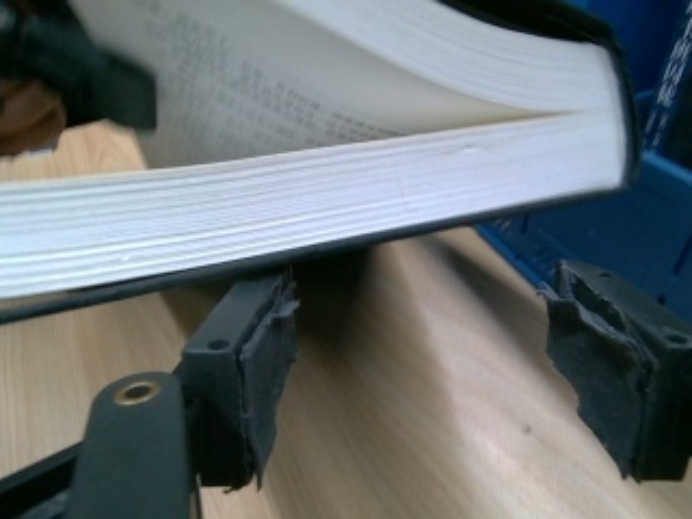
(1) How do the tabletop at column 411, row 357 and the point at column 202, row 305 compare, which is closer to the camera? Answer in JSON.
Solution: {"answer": "tabletop at column 411, row 357"}
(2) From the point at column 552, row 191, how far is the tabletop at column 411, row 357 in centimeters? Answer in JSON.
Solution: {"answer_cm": 11.8}
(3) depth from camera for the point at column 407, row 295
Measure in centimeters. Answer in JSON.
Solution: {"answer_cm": 25.5}
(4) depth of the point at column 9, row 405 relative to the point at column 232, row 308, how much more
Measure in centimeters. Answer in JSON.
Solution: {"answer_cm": 14.1}
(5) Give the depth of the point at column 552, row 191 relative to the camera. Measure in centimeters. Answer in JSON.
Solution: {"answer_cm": 12.9}
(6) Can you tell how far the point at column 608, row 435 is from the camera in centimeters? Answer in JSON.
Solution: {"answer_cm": 7.7}
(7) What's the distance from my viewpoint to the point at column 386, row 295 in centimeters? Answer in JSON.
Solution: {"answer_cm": 25.6}
